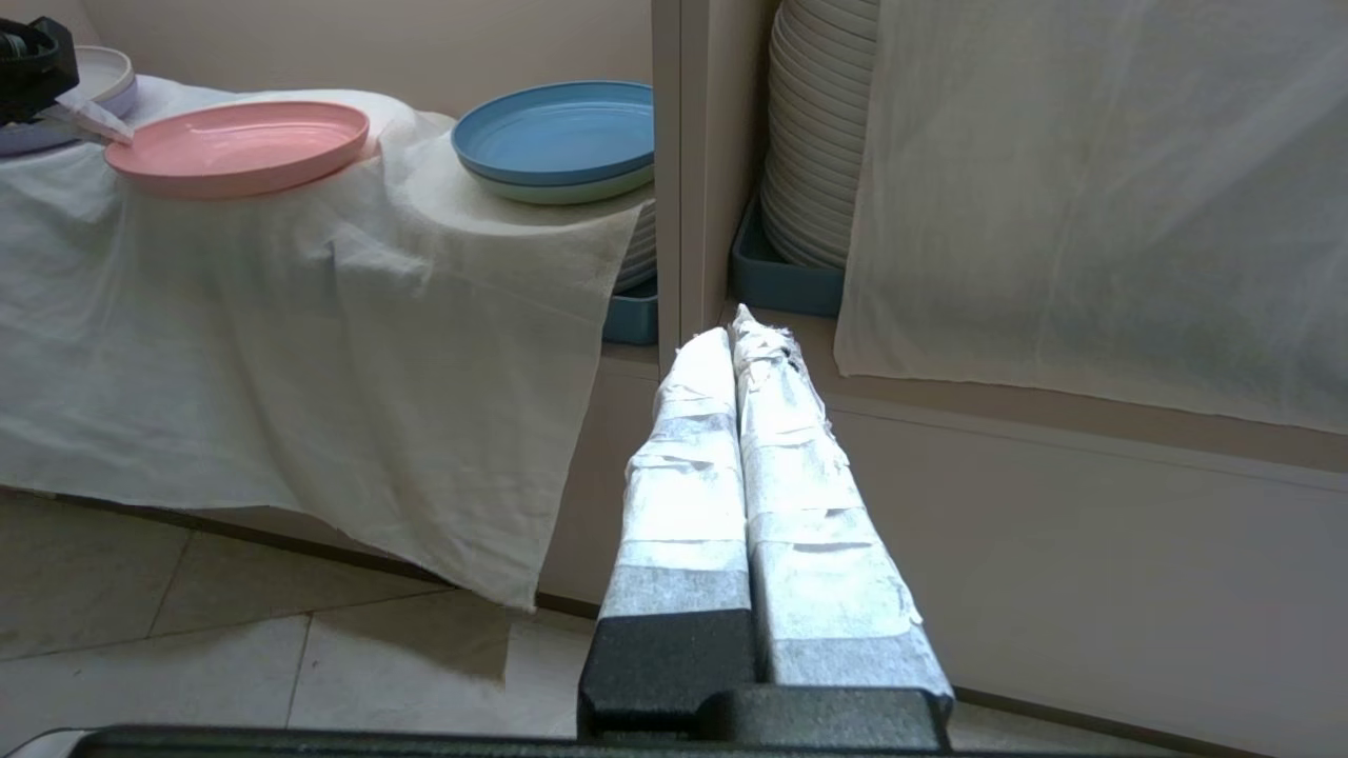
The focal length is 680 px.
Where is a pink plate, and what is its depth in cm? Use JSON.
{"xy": [236, 143], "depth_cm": 59.1}
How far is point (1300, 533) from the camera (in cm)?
43.9
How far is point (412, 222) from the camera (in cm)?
51.0
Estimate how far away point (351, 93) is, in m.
0.683
